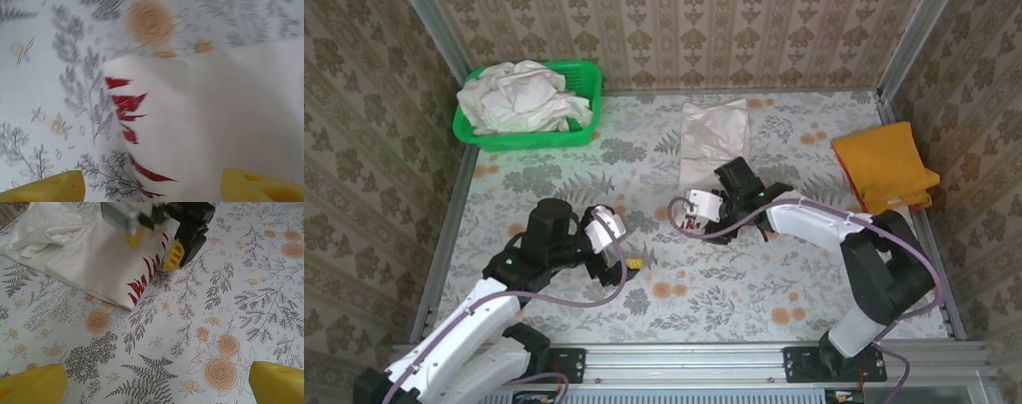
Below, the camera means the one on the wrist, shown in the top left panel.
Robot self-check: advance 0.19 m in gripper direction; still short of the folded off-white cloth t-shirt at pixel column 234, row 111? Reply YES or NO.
NO
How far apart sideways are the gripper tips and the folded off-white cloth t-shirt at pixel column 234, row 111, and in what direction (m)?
right 0.069 m
